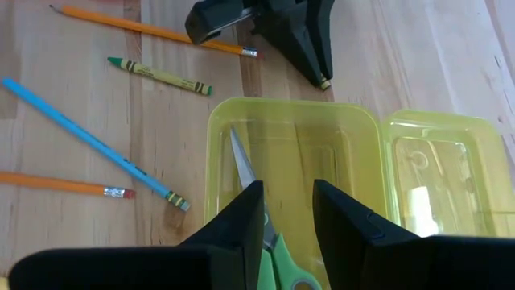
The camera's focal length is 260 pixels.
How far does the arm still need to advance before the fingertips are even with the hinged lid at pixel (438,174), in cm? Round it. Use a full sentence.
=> Along where the gripper points, the separation between its tips and the hinged lid at pixel (438,174) is 14 cm.
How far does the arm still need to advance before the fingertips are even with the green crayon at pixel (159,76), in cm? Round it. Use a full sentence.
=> Along where the gripper points, the separation between its tips and the green crayon at pixel (159,76) is 14 cm.
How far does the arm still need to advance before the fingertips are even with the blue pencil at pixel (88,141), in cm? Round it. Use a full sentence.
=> Along where the gripper points, the separation between its tips and the blue pencil at pixel (88,141) is 10 cm.
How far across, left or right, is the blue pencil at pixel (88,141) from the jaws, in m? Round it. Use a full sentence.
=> The left-right offset of the blue pencil at pixel (88,141) with respect to the end effector is 0.15 m left.
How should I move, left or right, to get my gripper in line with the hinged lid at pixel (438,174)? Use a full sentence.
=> Measured against the claw, the hinged lid at pixel (438,174) lies right.
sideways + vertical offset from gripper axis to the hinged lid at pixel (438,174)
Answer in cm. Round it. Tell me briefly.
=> Go 17 cm right and 6 cm down.
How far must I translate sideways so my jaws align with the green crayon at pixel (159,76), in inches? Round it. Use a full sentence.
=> To line the gripper up with the green crayon at pixel (159,76), it needs to move 4 in left.
